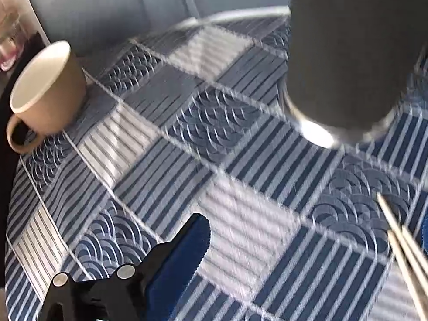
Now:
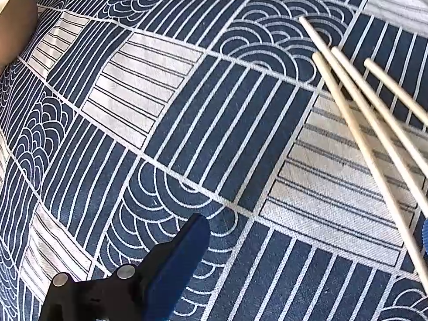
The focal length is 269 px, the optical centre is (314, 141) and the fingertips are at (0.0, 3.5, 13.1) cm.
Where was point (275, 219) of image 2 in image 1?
out of view
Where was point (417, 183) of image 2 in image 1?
out of view
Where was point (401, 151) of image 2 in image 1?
out of view
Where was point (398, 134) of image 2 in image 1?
out of view
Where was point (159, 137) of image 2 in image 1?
[264, 293]
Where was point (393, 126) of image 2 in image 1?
out of view
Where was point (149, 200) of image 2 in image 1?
out of view
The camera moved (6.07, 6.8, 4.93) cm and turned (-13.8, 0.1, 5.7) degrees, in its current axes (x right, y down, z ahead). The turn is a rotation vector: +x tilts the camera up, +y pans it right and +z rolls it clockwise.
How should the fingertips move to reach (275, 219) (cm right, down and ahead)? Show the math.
Match in image 1: out of view, so can't triangulate
Estimated depth ≈ 12.3 cm
Right of the camera ≈ -1.9 cm
Down from the camera ≈ 3.7 cm
From the fingertips = (right, down, depth) − fingertips = (-1.9, 3.7, 12.3) − (0.0, 3.5, 13.1) = (-1.9, 0.2, -0.8) cm
Is that point where the fingertips would close? yes
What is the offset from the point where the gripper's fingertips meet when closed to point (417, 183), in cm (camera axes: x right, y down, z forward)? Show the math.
Match in image 1: out of view, so can't triangulate
Estimated depth ≈ 12.9 cm
Right of the camera ≈ 5.2 cm
Down from the camera ≈ 2.1 cm
From the fingertips = (right, down, depth) − fingertips = (5.2, 2.1, 12.9) − (0.0, 3.5, 13.1) = (5.2, -1.4, -0.2) cm
Is that point where the fingertips would close? no
